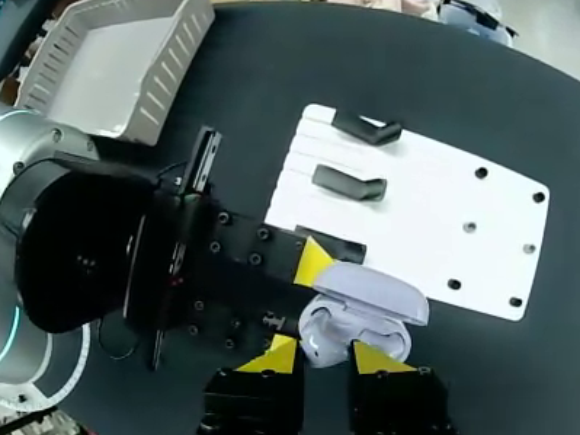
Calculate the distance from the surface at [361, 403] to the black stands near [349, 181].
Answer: 8.5 inches
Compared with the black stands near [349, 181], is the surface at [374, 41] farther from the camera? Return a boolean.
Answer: true
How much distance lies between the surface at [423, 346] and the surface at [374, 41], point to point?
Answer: 14.2 inches
